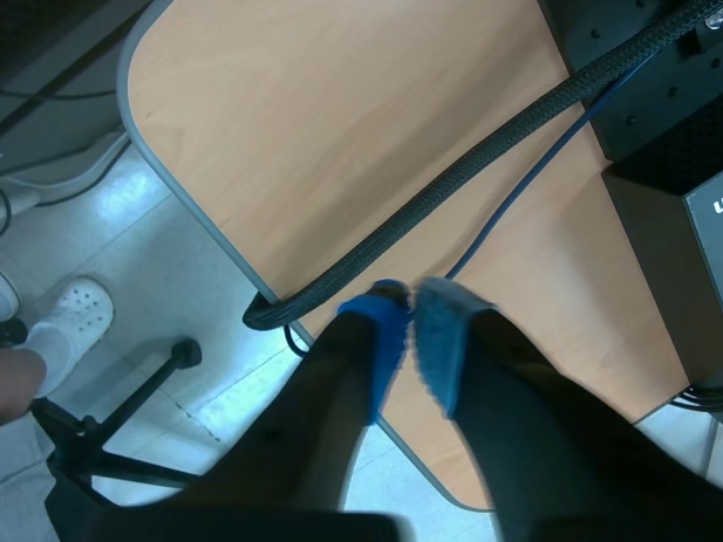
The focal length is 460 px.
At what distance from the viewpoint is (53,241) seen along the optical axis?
1.01m

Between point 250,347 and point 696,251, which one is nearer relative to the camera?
point 696,251

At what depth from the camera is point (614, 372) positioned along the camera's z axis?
0.37 m

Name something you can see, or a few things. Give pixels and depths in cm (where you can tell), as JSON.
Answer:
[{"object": "thick black braided cable", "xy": [483, 160]}, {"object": "light wooden desk", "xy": [343, 131], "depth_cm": 28.4}]

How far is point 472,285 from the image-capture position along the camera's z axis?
330 mm

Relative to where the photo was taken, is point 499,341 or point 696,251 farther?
point 696,251

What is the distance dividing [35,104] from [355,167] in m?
0.42

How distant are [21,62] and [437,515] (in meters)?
1.52

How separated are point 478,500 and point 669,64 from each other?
0.37m

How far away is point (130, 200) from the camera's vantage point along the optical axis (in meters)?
1.00

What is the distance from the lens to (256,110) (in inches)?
10.83

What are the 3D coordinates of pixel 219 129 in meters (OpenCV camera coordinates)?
(-0.084, -0.084, 0.277)

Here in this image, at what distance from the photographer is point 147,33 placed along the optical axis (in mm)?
255

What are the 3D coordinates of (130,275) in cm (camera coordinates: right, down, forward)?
(-52.5, 1.1, 105.3)

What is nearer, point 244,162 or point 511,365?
point 511,365

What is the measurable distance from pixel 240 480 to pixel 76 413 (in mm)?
1349

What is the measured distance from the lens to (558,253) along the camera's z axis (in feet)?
1.07

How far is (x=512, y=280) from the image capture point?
332 mm
